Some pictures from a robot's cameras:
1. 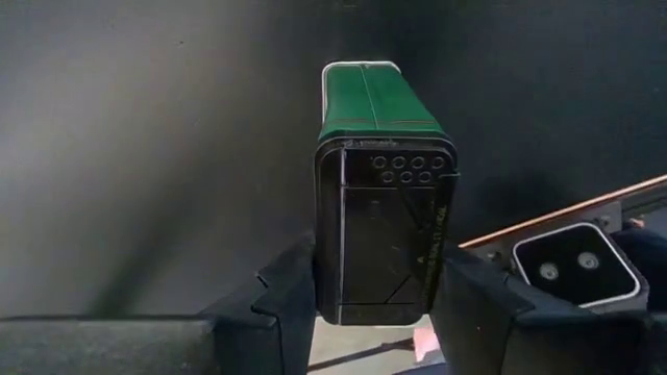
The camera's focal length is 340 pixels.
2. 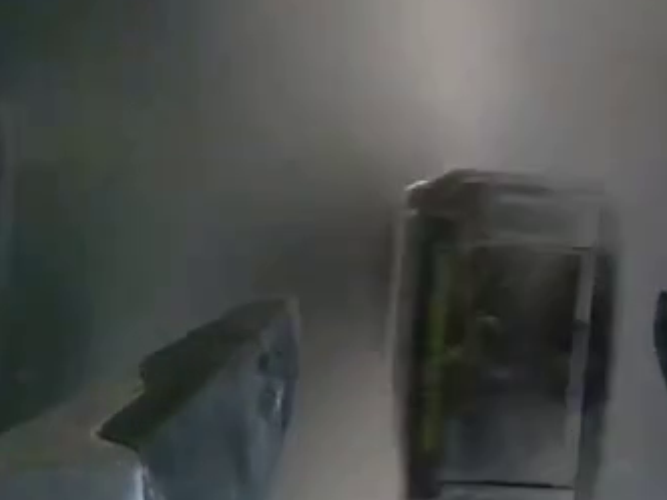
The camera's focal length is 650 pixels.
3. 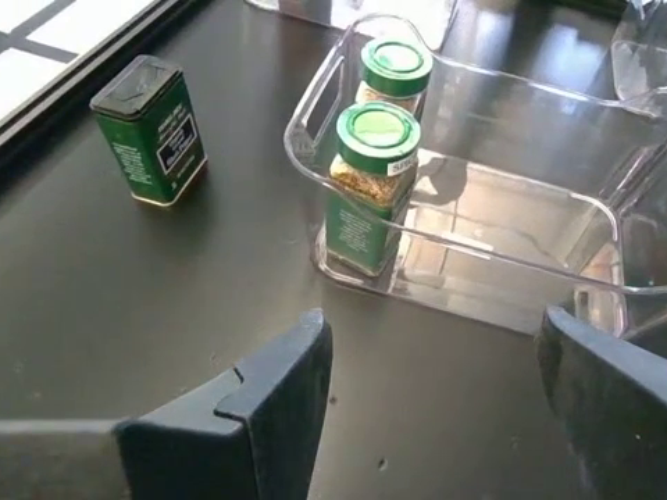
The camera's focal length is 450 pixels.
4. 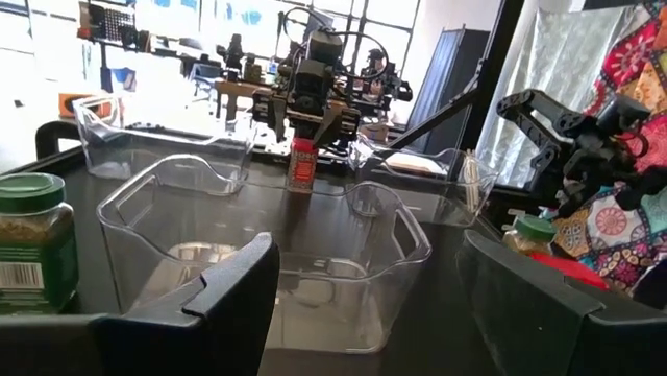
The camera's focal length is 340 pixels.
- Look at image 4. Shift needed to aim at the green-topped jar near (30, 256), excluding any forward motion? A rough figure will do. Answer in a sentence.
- Adjust 0.23 m to the left and 0.07 m down.
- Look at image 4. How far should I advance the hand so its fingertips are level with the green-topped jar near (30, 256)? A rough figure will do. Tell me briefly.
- 0.12 m from the fingertips.
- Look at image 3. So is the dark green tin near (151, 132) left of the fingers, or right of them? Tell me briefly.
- Looks like left.
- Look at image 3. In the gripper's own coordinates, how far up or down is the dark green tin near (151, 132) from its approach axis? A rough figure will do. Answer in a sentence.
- I'd say 0.03 m up.
